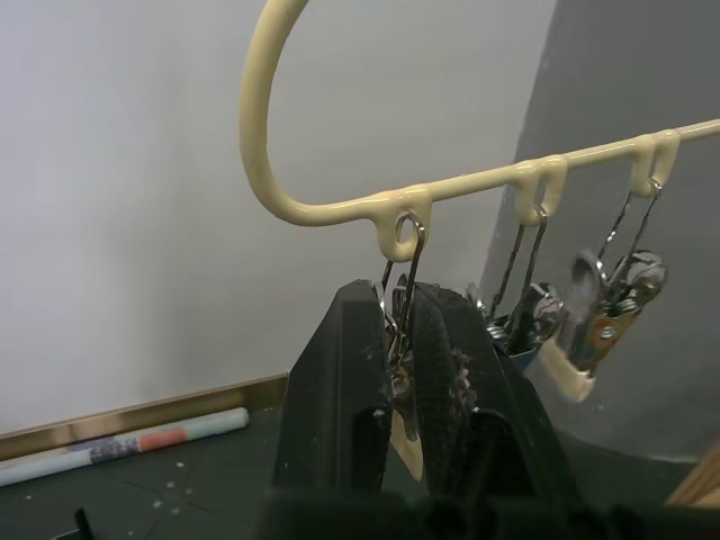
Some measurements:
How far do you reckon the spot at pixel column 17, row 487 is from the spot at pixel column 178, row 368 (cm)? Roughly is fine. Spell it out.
Thirty-eight centimetres
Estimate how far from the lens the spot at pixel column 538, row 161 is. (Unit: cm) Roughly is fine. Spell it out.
Fourteen centimetres
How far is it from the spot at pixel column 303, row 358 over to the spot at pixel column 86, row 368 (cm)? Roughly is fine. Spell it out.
Ninety-seven centimetres
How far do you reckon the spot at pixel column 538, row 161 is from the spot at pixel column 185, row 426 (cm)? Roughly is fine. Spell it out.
One hundred three centimetres
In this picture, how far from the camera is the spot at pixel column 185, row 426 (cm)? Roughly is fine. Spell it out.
Ninety-eight centimetres
